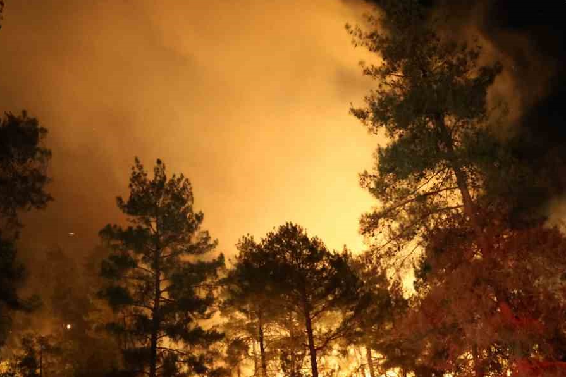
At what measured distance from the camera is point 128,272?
740 inches

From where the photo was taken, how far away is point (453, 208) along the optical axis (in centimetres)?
1250

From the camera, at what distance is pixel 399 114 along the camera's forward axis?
1268 centimetres

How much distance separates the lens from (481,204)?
1187 centimetres

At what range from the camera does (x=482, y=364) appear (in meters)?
11.5

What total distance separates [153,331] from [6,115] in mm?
9851

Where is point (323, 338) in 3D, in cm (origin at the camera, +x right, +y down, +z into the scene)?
(170, 651, 2123)

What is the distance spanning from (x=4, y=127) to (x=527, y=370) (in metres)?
13.3

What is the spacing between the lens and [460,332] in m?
11.7

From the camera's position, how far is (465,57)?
42.3ft

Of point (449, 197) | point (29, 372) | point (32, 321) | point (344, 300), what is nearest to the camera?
point (449, 197)

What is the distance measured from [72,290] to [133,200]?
22.7 metres

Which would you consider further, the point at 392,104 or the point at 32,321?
the point at 32,321

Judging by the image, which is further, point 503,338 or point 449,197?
point 449,197

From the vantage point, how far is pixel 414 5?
43.6 ft

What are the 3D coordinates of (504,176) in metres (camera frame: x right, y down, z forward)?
(4.81, -0.26, 11.18)

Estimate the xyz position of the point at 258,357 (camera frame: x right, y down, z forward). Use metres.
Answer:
(-1.40, 9.47, 27.15)

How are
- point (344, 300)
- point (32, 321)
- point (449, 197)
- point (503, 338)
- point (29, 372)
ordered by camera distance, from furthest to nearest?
point (32, 321) > point (29, 372) > point (344, 300) > point (449, 197) > point (503, 338)

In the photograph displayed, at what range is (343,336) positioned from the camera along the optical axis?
20.3 m

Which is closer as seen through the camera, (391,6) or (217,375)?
(391,6)

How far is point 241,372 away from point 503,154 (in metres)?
31.7

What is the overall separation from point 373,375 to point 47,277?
27.7 m

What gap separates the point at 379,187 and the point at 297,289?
8357 mm
